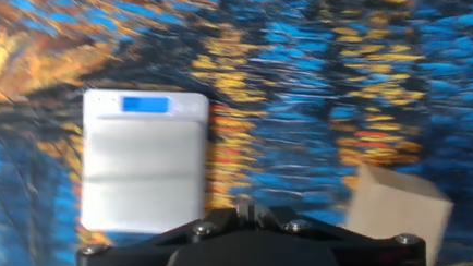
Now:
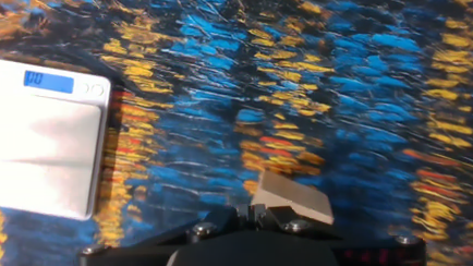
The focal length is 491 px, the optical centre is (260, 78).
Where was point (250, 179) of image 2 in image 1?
[349, 174]
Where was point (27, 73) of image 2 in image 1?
[123, 99]
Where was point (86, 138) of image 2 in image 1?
[186, 154]
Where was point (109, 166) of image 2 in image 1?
[210, 178]
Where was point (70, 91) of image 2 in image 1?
[166, 110]
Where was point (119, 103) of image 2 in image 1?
[214, 116]
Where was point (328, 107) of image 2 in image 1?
[421, 94]
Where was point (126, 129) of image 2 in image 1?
[223, 140]
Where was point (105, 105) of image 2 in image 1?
[202, 120]
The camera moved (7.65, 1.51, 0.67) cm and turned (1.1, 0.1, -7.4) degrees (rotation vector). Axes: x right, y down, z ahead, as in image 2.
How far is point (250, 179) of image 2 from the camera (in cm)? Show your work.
Match in image 1: (349, 174)
Lens distortion: small
With the camera's turn undone = (349, 174) rotated by (-1.1, -0.1, 7.4) degrees = (335, 194)
Parallax in x = 335 - 250 = 85 px
Pixels from centre = 335 - 260 = 75 px
Depth = (focal length · move right - pixels from centre · move ahead) / parallax = (491 · 7.65 - 75 · 0.67) / 85 = (3756.15 - 50.25) / 85 = 3705.9 / 85 = 43.6 cm
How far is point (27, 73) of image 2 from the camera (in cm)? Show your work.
Match in image 1: (123, 99)
Lens distortion: small
With the camera's turn undone = (123, 99) rotated by (-1.1, -0.1, 7.4) degrees = (120, 91)
Parallax in x = 120 - 27 = 93 px
Pixels from centre = 120 - 260 = -140 px
Depth = (focal length · move right - pixels from centre · move ahead) / parallax = (491 · 7.65 - (-140) · 0.67) / 93 = (3756.15 - (-93.8)) / 93 = 3849.95 / 93 = 41.4 cm
